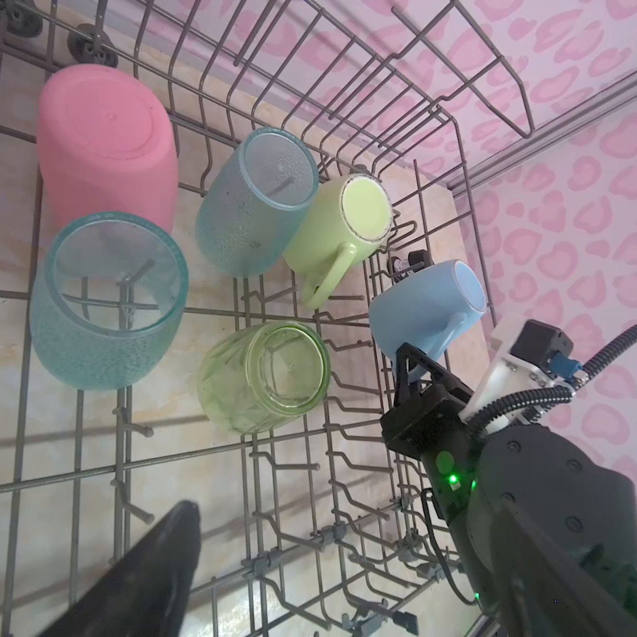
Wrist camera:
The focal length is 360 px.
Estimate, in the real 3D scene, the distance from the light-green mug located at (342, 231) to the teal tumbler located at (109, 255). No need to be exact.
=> Roughly 18cm in a straight line.
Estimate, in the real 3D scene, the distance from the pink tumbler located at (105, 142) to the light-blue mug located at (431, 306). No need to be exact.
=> Roughly 28cm in a straight line.
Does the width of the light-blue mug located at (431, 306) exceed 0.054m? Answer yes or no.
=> Yes
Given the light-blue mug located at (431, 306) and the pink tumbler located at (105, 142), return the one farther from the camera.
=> The light-blue mug is the more distant one.
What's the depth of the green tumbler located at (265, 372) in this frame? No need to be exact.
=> I'd say 23cm.
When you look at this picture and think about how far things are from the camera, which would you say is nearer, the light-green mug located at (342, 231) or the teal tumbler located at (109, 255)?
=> The teal tumbler is closest.
